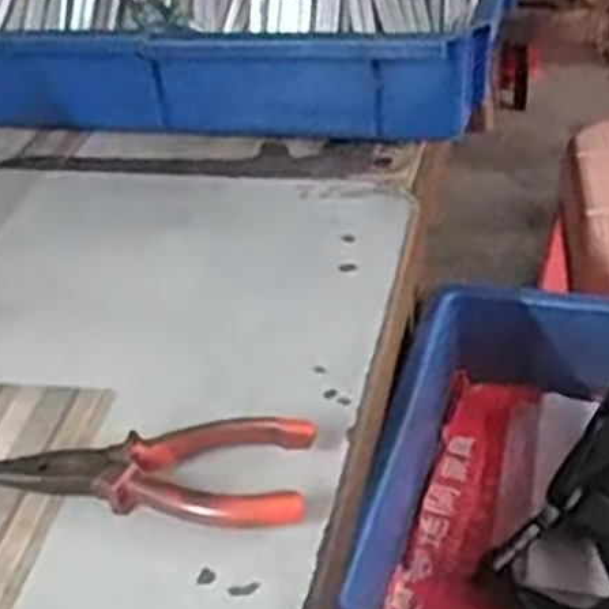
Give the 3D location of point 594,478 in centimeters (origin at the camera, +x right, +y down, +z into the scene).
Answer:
(17.2, 10.3, 62.9)

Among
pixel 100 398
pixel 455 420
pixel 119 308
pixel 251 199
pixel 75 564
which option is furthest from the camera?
pixel 455 420

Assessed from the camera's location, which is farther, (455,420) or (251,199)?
(455,420)

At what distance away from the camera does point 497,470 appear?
0.661m

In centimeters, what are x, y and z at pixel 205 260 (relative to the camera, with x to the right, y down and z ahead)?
(-5.6, -2.4, 58.5)

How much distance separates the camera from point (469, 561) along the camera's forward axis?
1.962 ft

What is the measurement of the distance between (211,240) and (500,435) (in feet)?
0.768

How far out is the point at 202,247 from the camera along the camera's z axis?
59.5 centimetres

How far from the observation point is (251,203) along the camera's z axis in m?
0.637

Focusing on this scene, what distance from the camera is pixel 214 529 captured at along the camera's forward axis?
1.338 feet

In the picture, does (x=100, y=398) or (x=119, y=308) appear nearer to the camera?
(x=100, y=398)

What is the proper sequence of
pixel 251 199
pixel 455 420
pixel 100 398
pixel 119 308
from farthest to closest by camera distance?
pixel 455 420, pixel 251 199, pixel 119 308, pixel 100 398

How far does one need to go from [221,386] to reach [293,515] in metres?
0.099

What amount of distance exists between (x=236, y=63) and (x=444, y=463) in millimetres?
293

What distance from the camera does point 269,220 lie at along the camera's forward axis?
24.36 inches

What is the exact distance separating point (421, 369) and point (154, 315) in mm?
201

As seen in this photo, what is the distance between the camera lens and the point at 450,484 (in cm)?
66.4

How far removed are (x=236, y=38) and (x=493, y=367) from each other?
0.279 metres

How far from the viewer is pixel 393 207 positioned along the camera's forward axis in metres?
0.620

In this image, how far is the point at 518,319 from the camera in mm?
701

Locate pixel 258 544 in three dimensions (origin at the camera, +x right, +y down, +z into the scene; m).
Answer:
(-0.018, 0.093, 0.402)

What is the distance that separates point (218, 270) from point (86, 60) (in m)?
0.219

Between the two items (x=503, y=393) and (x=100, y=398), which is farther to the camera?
(x=503, y=393)
